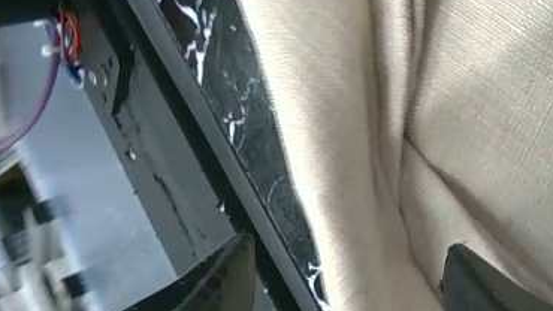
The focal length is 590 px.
**Question:** Would a 0.02 m advance of the TCP along its approach vector fall short of the cloth at [538, 29]? Answer yes or no.
**Answer:** Yes.

**Question:** is it lined up with the cloth at [538, 29] within 0.05 m or not
Answer yes or no.
**Answer:** No.

